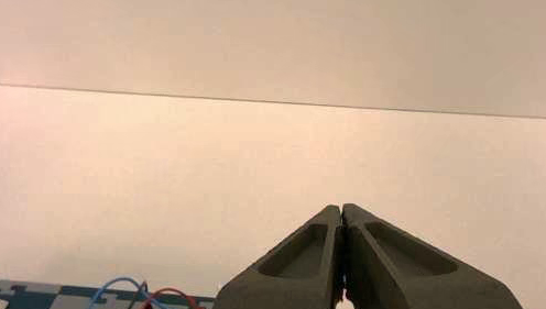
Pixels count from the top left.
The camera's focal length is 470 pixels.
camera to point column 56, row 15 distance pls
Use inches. Approx. 31.1 in
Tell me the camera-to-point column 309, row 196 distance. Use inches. Approx. 24.4 in
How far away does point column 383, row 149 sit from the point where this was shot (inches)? Approx. 25.9 in
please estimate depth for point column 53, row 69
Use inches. Approx. 34.7 in
